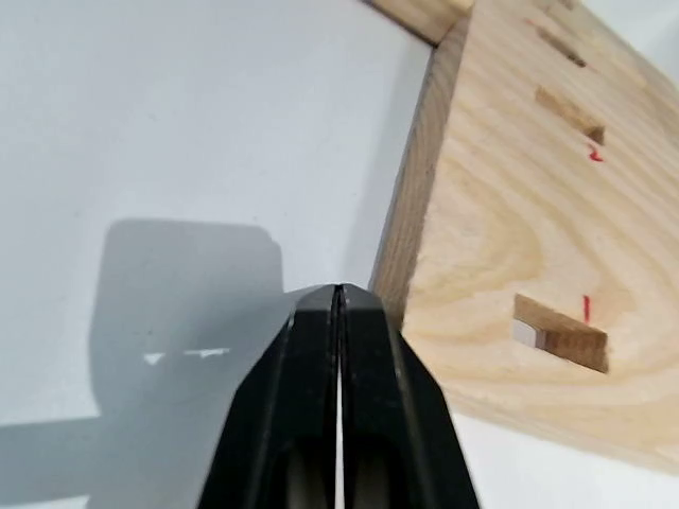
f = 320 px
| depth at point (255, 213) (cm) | 11 |
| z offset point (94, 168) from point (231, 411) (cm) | 4 |
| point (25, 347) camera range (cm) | 8 |
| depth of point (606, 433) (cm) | 10 |
